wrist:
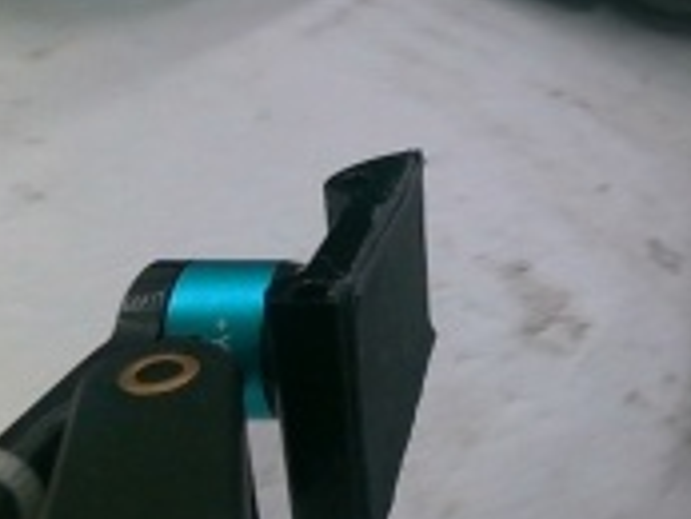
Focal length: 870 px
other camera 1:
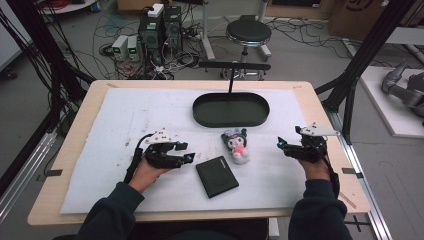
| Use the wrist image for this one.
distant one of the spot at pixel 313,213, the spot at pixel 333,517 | The spot at pixel 313,213 |
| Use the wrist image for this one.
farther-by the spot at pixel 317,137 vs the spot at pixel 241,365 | 0.103 metres |
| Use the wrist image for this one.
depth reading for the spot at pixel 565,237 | 0.170 metres |
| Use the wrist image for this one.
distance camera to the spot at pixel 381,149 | 0.184 metres |
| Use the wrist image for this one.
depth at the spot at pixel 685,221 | 0.174 metres |
